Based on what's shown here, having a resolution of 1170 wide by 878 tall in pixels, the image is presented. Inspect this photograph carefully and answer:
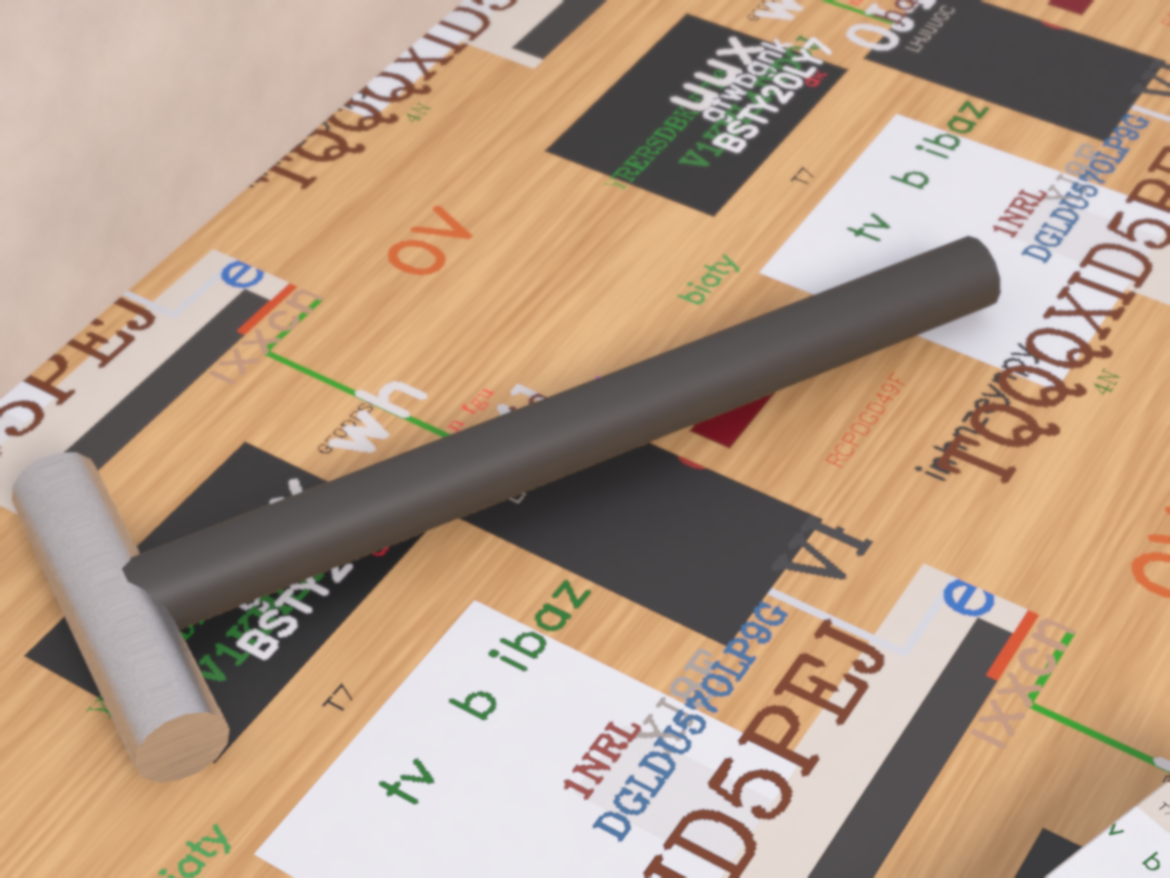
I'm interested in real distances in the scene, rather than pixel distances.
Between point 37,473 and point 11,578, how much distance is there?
0.033 m

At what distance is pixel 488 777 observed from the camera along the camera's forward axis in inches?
22.91

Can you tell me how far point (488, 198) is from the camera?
75.4cm

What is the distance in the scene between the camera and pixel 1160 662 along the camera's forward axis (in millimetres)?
605

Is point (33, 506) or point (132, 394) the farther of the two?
point (132, 394)

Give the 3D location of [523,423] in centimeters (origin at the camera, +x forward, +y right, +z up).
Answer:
(64.0, -1.9, 0.5)

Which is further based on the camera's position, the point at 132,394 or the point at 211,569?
the point at 132,394

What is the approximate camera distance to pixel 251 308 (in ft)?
2.350

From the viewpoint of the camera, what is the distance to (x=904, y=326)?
68.2 centimetres

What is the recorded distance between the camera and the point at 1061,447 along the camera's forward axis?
664mm

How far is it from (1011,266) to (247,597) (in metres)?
0.286

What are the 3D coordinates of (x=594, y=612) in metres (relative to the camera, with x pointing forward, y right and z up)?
(0.622, 0.003, -0.051)

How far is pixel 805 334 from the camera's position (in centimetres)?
66.8

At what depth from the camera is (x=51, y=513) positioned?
24.37 inches

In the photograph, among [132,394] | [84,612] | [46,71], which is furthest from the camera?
[132,394]

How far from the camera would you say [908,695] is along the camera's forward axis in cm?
59.9

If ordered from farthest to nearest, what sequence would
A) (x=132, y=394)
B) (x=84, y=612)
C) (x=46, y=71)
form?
(x=132, y=394), (x=46, y=71), (x=84, y=612)

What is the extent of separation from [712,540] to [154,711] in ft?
0.574

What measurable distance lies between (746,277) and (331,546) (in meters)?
0.187

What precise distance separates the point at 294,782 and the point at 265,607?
6.4cm

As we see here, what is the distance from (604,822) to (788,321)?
0.181 m

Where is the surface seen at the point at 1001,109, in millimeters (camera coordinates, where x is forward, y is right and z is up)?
(784, 154, 122)
